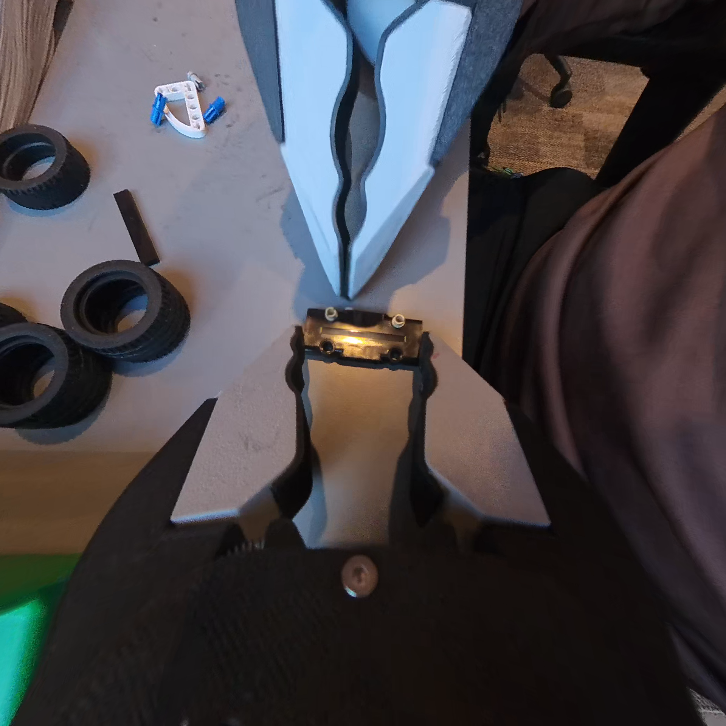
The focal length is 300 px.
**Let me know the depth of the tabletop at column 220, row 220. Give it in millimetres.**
Depth: 167 millimetres.

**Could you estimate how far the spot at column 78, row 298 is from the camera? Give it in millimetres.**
The spot at column 78, row 298 sits about 130 millimetres away.

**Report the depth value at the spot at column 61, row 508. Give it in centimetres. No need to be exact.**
Close to 13 centimetres.

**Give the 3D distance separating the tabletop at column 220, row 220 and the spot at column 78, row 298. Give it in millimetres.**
Around 76 millimetres.

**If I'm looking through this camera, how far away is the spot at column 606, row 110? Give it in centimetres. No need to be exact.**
It's 109 centimetres away.

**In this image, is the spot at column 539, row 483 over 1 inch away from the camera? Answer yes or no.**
Yes

